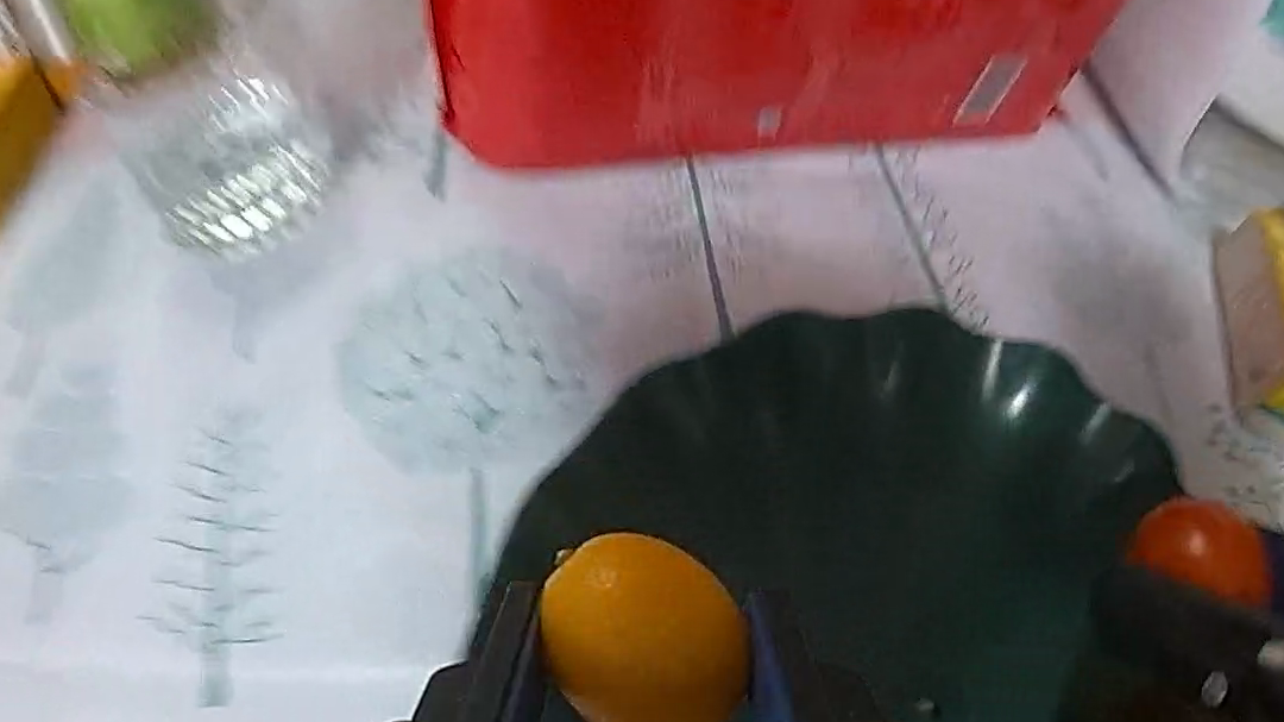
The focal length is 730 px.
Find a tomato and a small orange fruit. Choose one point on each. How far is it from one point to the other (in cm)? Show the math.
Tomato: pixel (1197, 544), depth ≈ 10.7 cm
Small orange fruit: pixel (642, 635), depth ≈ 10.4 cm
Gap across the image ≈ 10.6 cm
Depth gap = 10.7 − 10.4 = 0.3 cm
Total distance = √(gap across the image² + depth gap²) = √(10.6² + 0.3²) = 10.6 cm
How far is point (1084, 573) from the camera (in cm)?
19.4
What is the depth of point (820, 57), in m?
0.23
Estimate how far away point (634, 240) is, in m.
0.25
